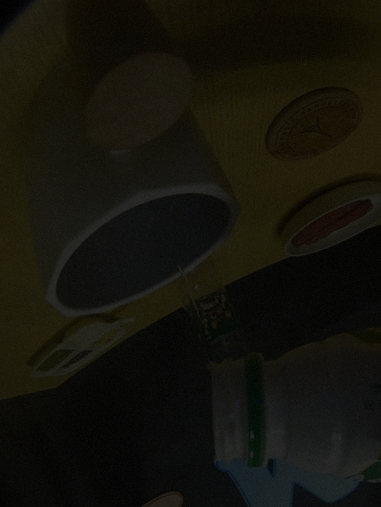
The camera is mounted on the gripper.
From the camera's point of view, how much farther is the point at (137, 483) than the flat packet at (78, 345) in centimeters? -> 26.7
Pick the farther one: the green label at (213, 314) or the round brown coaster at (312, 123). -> green label
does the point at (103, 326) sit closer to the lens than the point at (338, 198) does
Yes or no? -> No.
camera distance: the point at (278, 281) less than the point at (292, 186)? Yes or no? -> No.
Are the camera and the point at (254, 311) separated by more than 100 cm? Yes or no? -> No.
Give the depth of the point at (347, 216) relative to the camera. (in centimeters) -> 38.7
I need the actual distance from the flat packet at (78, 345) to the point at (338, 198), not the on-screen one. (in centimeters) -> 41.5
